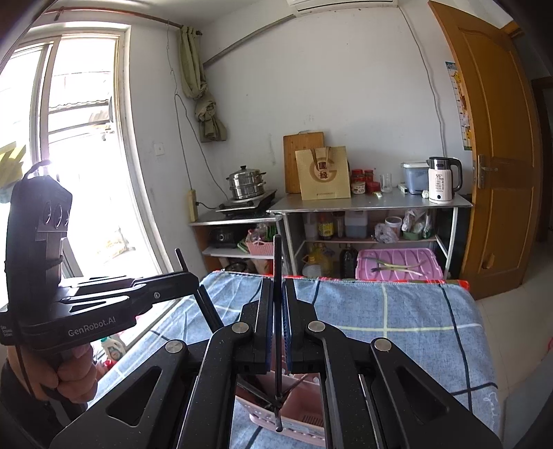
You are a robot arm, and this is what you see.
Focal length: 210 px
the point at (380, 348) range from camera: 62 mm.
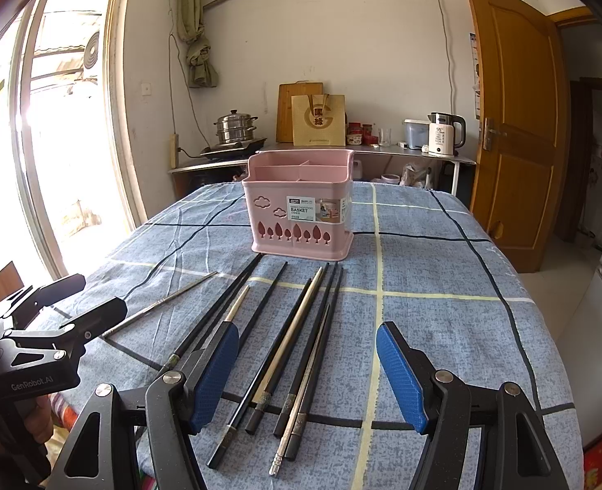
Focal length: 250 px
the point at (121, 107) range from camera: 1019 mm.
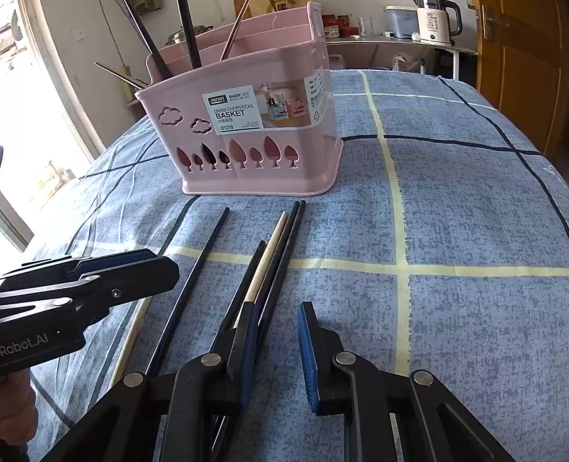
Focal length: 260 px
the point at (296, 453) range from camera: 78 mm.
